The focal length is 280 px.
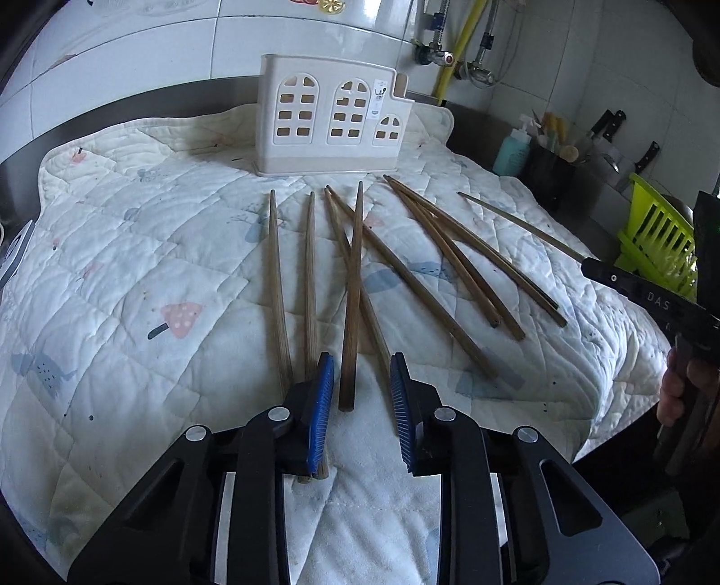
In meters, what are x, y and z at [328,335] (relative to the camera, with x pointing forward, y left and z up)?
(0.152, 0.019, -0.025)

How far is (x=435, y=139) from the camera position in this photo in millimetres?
532

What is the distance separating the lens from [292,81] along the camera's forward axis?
216 millimetres

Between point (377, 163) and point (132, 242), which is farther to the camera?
point (377, 163)

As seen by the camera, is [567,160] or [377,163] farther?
[567,160]

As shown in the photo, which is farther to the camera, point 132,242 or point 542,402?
point 132,242

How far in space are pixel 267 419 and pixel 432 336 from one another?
0.119 metres

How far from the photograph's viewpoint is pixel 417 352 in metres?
0.155

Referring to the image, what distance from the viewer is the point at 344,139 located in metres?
0.291

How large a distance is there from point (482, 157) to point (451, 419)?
74.1 cm

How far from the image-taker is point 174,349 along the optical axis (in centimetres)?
12.2

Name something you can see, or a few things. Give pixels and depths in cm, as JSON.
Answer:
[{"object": "loose brown wooden chopsticks", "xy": [450, 252], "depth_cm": 22.6}, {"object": "dark brown wooden chopstick", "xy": [352, 288], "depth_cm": 17.5}]

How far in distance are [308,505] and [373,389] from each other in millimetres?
66

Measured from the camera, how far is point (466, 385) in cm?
14.4

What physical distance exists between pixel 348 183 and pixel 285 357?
0.750 feet

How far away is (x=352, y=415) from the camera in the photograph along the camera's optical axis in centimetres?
12.1

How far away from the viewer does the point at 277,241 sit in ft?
0.648

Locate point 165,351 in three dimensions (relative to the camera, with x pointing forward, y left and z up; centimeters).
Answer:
(11.9, 10.6, -3.3)
